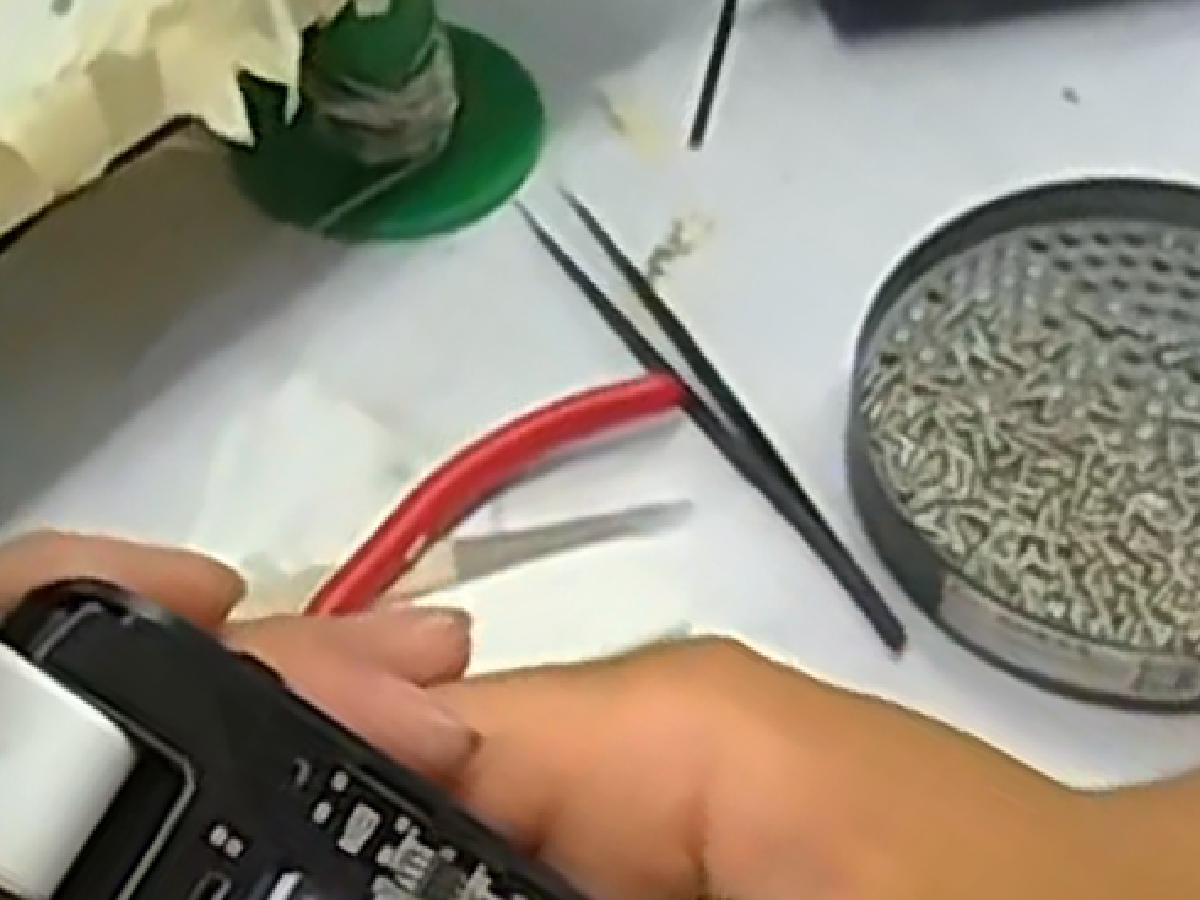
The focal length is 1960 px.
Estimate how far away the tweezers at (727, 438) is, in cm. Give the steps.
Edge pixels: (532, 205), (895, 654)
Physical size across the view ≈ 11.5 cm
Apparent size = √((895 − 532)² + (654 − 205)²) = 577 px
Distance from the camera = focal length × physical size / apparent size = 1960 × 11.5 / 577 = 39.1 cm
